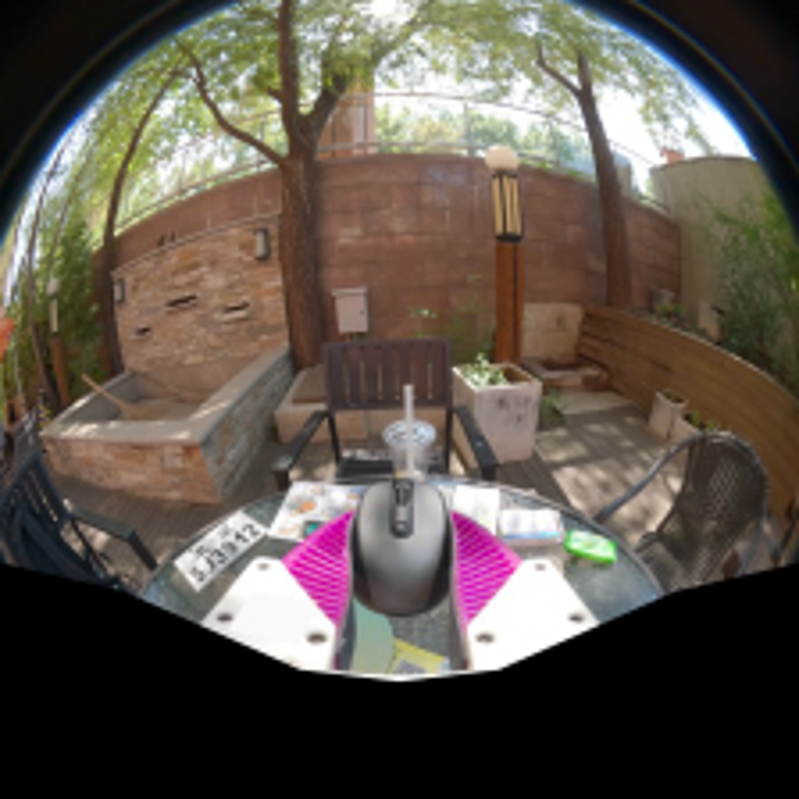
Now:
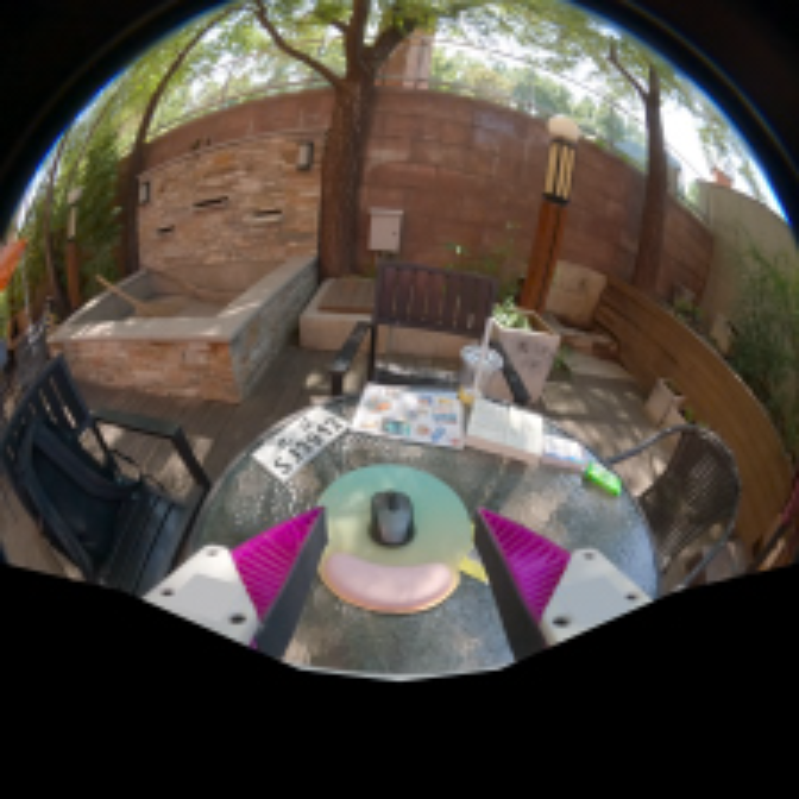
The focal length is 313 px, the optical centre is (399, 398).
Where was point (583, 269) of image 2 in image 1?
[556, 305]
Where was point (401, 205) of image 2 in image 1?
[363, 281]
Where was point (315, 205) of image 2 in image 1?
[279, 294]
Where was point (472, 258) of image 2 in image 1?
[442, 323]
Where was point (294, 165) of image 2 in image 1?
[253, 257]
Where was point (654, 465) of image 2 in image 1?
[670, 484]
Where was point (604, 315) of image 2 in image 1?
[588, 346]
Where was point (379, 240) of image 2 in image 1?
[348, 322]
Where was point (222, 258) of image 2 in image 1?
[200, 358]
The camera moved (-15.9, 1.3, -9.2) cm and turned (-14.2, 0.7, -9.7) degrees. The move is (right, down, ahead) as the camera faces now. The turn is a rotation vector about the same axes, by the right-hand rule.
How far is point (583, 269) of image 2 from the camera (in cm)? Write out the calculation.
Same point in image 1: (556, 305)
Lens distortion: too large to triangulate
Depth ≈ 289.8 cm
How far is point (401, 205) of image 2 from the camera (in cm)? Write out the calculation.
Same point in image 1: (363, 281)
Lens distortion: too large to triangulate
Depth ≈ 279.9 cm
